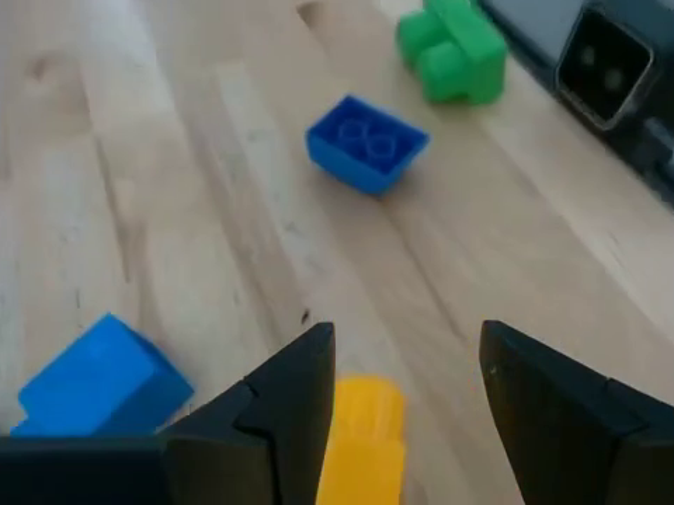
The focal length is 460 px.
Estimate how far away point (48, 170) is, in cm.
24.0
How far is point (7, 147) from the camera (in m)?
0.251
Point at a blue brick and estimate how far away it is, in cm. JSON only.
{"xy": [368, 140], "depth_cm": 20.4}
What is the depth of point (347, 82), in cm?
25.6
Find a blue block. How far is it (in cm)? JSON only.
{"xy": [103, 378], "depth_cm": 14.8}
